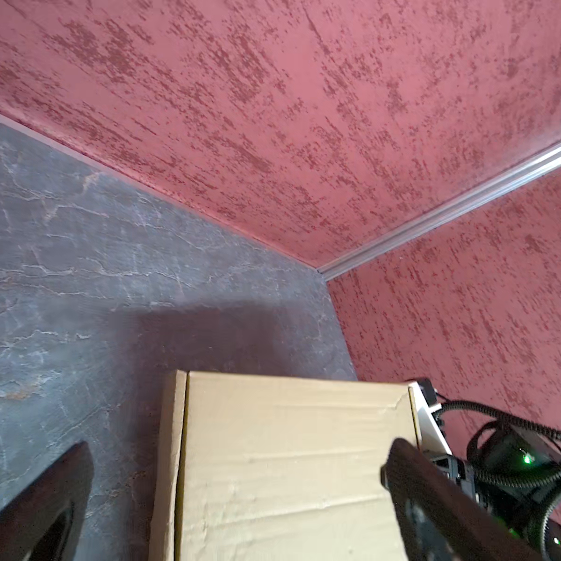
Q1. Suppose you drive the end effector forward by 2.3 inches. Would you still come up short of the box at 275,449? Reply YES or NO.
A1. YES

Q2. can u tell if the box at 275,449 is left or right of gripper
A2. right

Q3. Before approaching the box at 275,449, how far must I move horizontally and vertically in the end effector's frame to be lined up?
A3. 1.3 inches to the right, 6.1 inches down

